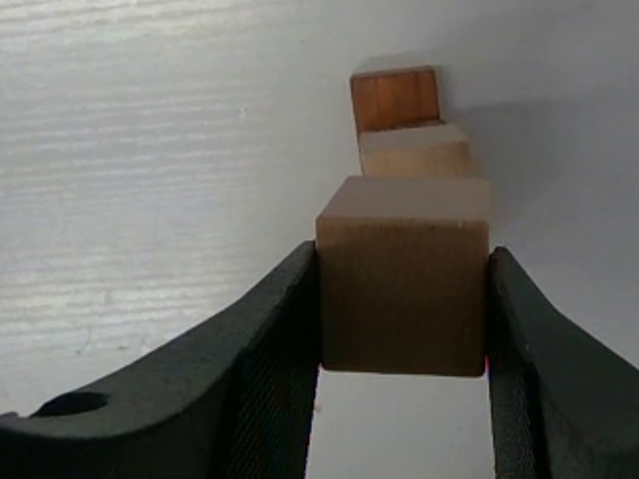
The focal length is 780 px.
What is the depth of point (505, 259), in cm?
13.0
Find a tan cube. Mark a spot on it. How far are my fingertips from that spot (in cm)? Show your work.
Where the fingertips would meet: at (404, 254), depth ≈ 14.9 cm
Tan cube: at (401, 241), depth ≈ 13.6 cm
Forward = object depth - fingertip depth = 13.6 - 14.9 = -1.3 cm
Right of the fingertips ≈ 0.0 cm
Down from the fingertips ≈ -0.4 cm
Distance = √(forward² + right² + down²) = √((-1.3)² + 0.0² + (-0.4)²) = 1.4 cm
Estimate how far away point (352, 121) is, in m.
0.283
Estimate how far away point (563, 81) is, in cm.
28.8
